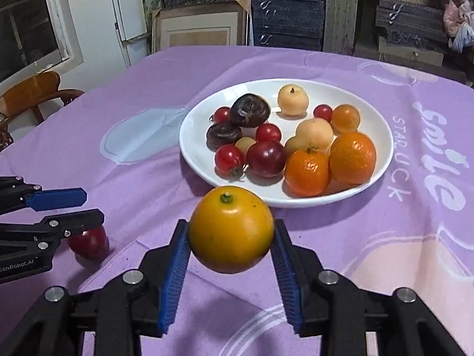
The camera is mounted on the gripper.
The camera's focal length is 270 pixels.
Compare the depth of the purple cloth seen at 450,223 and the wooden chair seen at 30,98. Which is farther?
the wooden chair
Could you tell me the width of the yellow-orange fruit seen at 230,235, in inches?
about 1.4 inches
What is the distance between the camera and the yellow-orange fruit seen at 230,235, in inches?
about 3.9 inches
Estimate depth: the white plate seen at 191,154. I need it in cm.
about 29.1 centimetres
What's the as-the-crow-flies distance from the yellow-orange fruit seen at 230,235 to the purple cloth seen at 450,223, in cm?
about 25.8 centimetres
